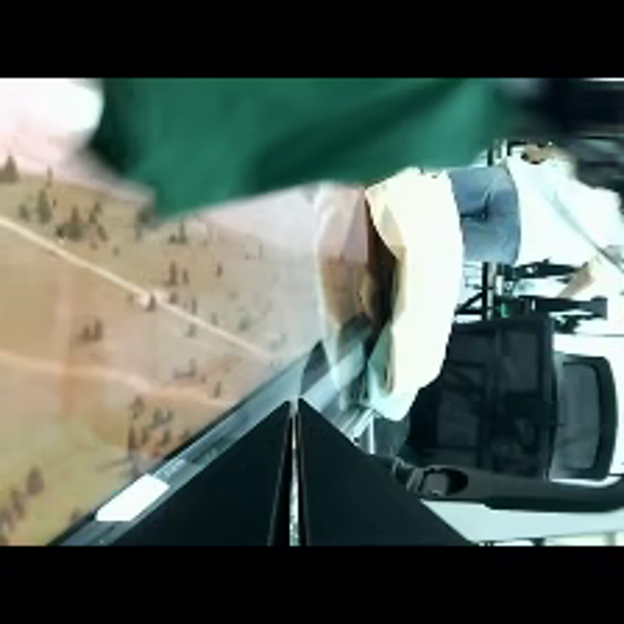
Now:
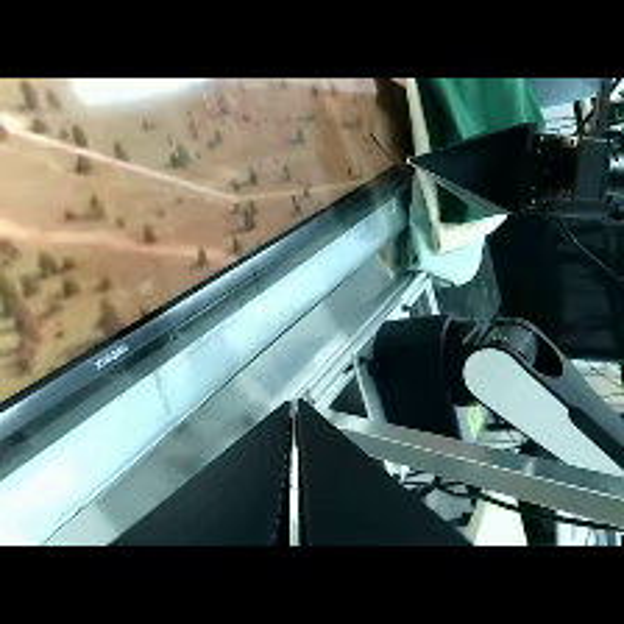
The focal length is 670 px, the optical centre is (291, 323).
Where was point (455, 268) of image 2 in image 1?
[394, 409]
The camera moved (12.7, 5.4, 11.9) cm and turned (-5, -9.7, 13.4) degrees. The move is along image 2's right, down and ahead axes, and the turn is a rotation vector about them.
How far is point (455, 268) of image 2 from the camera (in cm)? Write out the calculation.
Match in image 1: (394, 409)
Lens distortion: small
Without the rotation = (394, 409) rotated by (5, 9.7, -13.4) degrees = (524, 312)
Parallax in x = 524 - 455 = 69 px
Pixels from centre = 524 - 291 = 233 px
Depth = (focal length * move right - pixels from centre * move ahead) / parallax = (670 * 12.7 - 233 * 11.9) / 69 = (8509 - 2772.7) / 69 = 5736.3 / 69 = 83.1 cm
